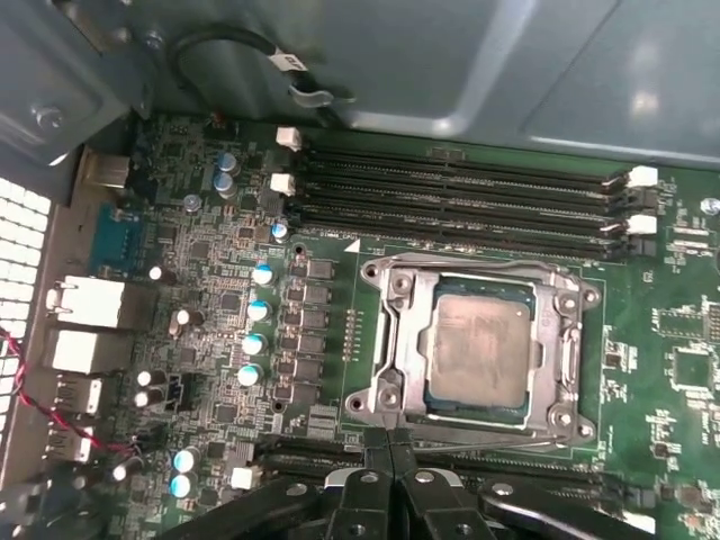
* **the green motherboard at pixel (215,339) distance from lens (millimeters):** 187
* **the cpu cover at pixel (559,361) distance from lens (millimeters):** 180
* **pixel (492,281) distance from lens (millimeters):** 189
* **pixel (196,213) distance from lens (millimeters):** 195
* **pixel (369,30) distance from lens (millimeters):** 144
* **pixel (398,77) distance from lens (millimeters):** 168
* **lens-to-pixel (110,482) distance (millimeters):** 179
